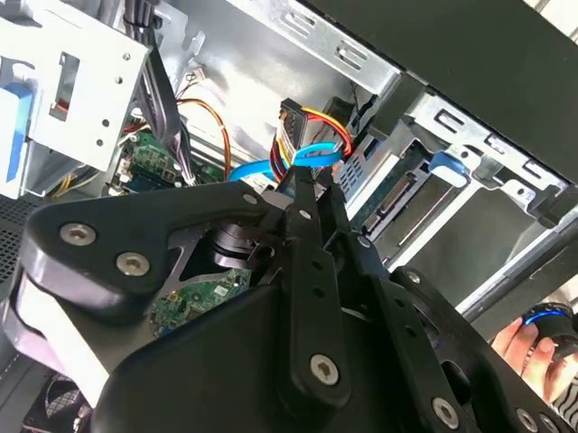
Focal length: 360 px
i need the depth for the spot at pixel (195, 308)
(in meters)
0.413 metres.
I want the one farther from the camera, the spot at pixel (505, 183) or the spot at pixel (411, 248).
The spot at pixel (411, 248).
From the camera, how far is the spot at pixel (199, 41)? (in meters)
0.226 metres.
What is the true 3D distance from the spot at pixel (40, 253) to the spot at pixel (179, 44)? (in meters)
0.203 metres.
